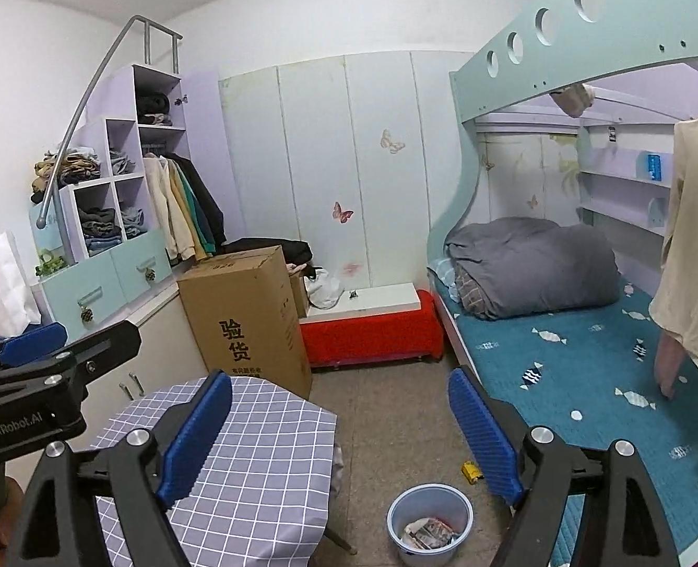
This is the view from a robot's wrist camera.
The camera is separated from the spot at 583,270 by 120 centimeters.
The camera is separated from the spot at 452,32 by 147 centimeters.
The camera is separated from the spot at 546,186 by 173 centimeters.
